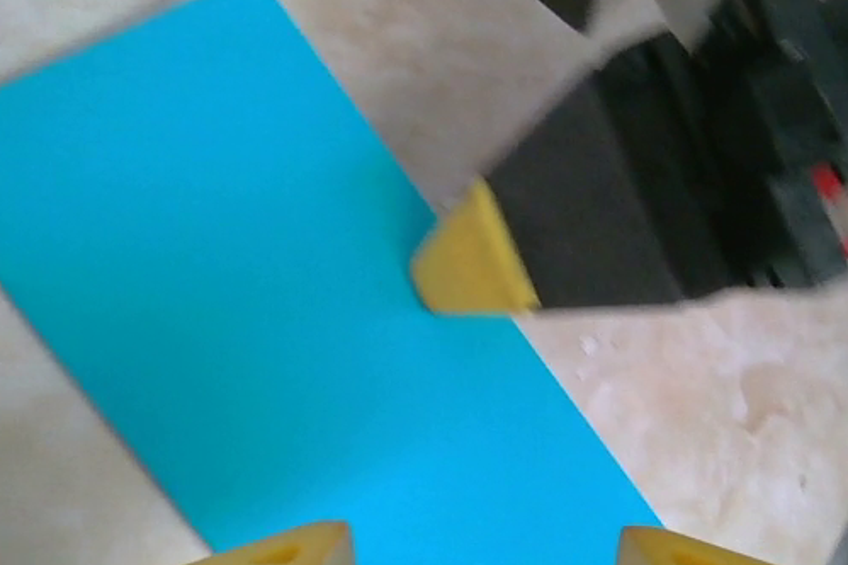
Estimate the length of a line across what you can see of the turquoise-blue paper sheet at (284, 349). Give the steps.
Real span ≈ 9.6 cm
Opposite edges: (139, 458), (408, 258)
Span in pixels = sqrt((408 - 139)^2 + (458 - 258)^2) = 335 px
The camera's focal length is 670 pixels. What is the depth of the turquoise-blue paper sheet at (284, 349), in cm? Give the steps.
Distance from the camera = focal length * real span / span in pixels = 670 * 9.6 / 335 = 19.2 cm
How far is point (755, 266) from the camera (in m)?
0.149
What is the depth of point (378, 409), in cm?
20.0
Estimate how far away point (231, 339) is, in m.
0.183
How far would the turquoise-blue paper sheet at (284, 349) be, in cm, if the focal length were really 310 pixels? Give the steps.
Distance from the camera = focal length * real span / span in pixels = 310 * 9.6 / 335 = 8.9 cm
